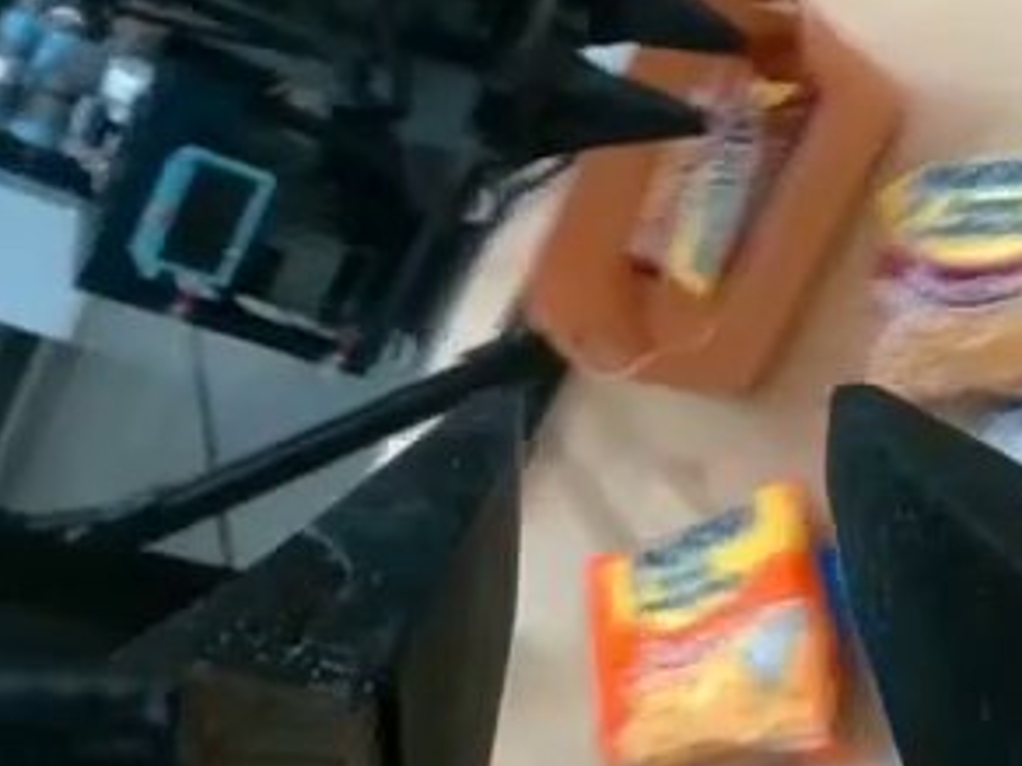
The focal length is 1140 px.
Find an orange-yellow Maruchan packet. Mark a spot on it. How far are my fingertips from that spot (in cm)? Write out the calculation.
Where the fingertips would meet: at (670, 430), depth ~ 10.9 cm
Orange-yellow Maruchan packet: at (708, 610), depth ~ 49.2 cm
Ahead = object depth - fingertip depth = 49.2 - 10.9 = 38.3 cm
Right of the fingertips ~ 5.4 cm
Down from the fingertips ~ 14.4 cm
Distance = sqrt(ahead**2 + right**2 + down**2) = sqrt(38.3**2 + 5.4**2 + 14.4**2) = 41.3 cm
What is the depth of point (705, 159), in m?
0.582
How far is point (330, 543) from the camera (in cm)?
7.2
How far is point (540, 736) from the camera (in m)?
0.612
